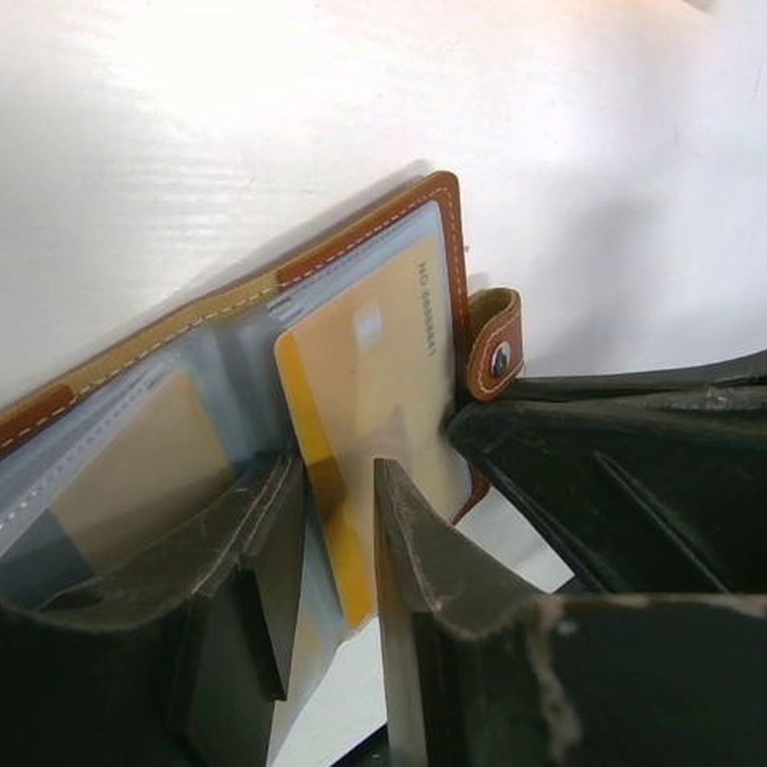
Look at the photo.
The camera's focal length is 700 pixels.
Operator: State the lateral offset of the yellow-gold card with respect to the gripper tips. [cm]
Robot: That's 0.7 centimetres right.
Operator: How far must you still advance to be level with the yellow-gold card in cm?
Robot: 2.4 centimetres.
